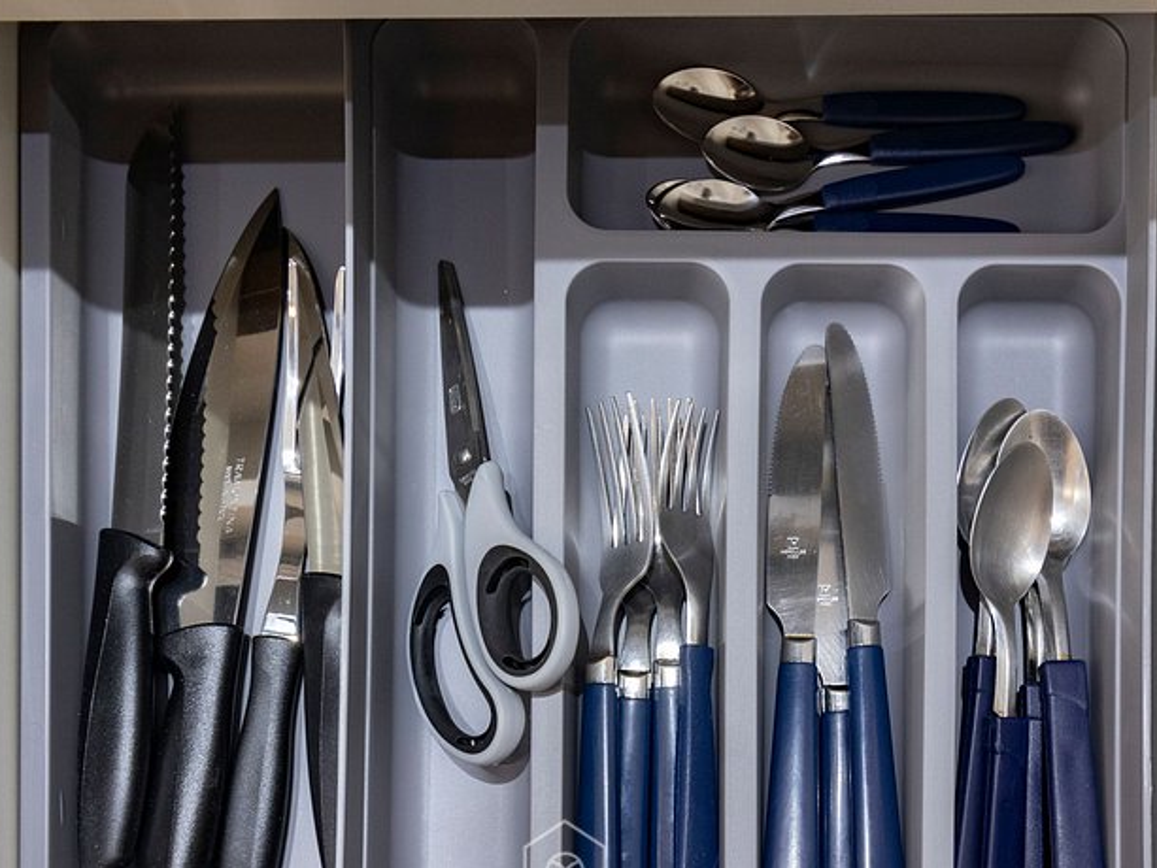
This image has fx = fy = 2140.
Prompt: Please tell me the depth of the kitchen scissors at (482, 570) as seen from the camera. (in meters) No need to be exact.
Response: 0.78 meters.

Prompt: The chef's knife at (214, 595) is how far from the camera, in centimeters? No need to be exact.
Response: 79 centimeters.

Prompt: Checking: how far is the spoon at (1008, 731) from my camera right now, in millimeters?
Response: 762 millimeters.

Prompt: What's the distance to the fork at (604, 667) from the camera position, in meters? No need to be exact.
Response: 0.78 meters.

